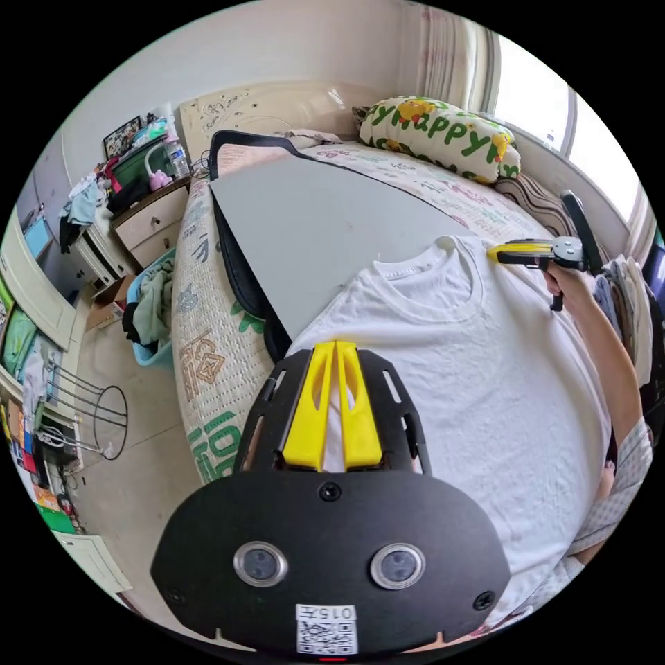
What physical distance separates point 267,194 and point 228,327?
43.7cm

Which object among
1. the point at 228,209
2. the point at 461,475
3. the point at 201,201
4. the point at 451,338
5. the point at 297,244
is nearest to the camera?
the point at 461,475

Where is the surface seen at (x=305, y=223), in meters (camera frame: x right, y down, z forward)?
(-0.057, -0.224, 0.338)

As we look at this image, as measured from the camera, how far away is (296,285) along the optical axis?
0.819 feet

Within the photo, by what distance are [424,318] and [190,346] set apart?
319mm

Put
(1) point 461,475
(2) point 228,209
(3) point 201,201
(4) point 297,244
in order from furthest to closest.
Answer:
(3) point 201,201 > (2) point 228,209 > (4) point 297,244 > (1) point 461,475

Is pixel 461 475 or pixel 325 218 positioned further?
pixel 325 218

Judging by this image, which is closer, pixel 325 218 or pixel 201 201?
pixel 325 218

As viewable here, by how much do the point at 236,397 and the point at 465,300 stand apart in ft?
1.051

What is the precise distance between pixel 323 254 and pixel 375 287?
106mm

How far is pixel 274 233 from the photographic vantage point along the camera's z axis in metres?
0.320

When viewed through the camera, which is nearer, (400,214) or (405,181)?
(400,214)

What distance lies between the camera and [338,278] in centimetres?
25.6

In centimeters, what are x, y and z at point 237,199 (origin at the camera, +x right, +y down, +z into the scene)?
(-28.2, -40.9, 44.1)

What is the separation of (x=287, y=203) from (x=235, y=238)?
0.173 meters

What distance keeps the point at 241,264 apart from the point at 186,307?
0.399 feet

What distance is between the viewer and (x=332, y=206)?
1.251 ft

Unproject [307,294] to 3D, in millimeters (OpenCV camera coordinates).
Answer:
(-34, -56, 241)

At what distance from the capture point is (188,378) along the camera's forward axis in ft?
0.706

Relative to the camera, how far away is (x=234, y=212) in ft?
1.281

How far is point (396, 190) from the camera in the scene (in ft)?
1.533

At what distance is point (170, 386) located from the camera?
0.681 m

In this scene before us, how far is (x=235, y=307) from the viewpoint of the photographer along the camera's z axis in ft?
0.843
